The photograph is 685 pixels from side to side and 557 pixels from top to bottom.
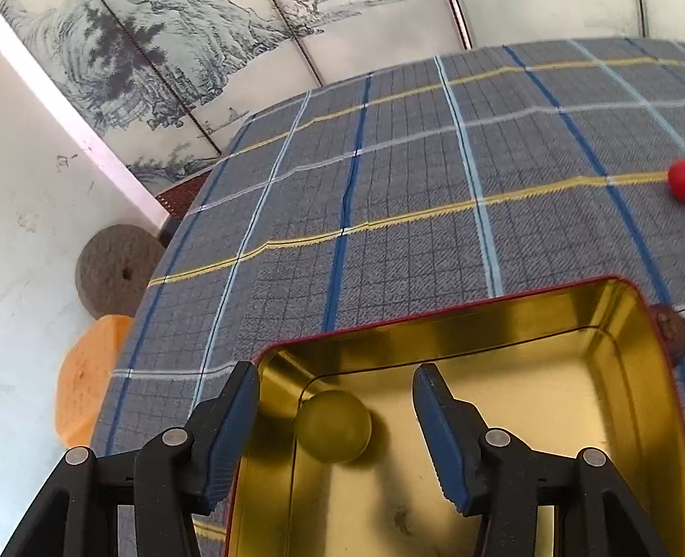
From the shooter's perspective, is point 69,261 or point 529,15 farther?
point 69,261

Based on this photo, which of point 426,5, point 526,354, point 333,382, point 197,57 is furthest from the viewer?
point 197,57

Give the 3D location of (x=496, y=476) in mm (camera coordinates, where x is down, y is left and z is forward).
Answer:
(43, -34, 62)

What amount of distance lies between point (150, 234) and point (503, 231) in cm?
159.3

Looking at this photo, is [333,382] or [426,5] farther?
[426,5]

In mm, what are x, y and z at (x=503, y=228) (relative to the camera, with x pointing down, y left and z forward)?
(-32, -104, 207)

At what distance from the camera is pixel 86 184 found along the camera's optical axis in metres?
1.22

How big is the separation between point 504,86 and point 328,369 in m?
0.34

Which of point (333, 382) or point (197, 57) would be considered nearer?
point (333, 382)

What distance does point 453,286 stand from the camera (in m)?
0.20

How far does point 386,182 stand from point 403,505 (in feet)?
0.78

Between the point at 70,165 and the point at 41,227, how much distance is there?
32.1 cm

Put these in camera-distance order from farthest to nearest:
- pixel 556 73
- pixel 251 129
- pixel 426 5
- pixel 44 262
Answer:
pixel 44 262 > pixel 426 5 > pixel 251 129 > pixel 556 73

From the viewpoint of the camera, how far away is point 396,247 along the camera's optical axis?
234mm

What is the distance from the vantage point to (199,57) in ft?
2.97

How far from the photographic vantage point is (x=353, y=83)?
0.46 metres

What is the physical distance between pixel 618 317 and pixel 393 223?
16.8cm

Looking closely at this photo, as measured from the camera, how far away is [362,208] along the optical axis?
27.3 cm

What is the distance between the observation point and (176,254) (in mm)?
362

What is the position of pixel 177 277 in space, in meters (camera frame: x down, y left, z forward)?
(-0.001, 0.171, 0.333)

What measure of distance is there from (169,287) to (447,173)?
0.29m

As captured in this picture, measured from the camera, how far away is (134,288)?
132.7 centimetres

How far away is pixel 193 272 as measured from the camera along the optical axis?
0.33 m
